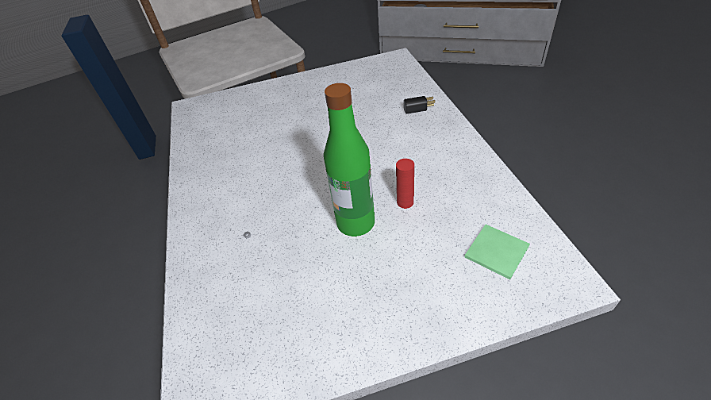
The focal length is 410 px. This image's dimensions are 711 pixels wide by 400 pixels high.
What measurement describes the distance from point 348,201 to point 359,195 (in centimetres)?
1.8

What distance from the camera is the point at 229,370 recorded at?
0.491 metres

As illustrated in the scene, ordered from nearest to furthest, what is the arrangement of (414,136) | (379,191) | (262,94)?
1. (379,191)
2. (414,136)
3. (262,94)

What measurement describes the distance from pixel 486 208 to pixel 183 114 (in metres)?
0.654

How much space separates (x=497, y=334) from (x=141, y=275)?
1.281 metres

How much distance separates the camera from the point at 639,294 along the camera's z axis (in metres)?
1.190

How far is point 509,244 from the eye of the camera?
0.571m

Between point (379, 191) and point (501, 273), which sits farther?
point (379, 191)

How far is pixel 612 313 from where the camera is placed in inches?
45.53

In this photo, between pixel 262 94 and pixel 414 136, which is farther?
pixel 262 94

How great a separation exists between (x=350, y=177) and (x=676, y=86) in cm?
202.7

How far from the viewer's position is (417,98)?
797mm

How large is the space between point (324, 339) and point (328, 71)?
64.7 centimetres

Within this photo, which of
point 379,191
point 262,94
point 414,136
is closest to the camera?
point 379,191

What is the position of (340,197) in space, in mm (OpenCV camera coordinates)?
(-20, -4, 554)

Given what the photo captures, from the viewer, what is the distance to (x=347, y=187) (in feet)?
1.762

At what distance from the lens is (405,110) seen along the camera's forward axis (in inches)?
31.51

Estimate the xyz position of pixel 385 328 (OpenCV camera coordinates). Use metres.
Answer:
(0.037, 0.160, 0.509)

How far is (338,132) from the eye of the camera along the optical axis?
49.0 cm

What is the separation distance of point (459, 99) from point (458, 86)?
11.7 centimetres

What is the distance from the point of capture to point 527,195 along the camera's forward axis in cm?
63.7

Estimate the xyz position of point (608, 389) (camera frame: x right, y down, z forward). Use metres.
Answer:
(0.632, 0.474, 1.025)
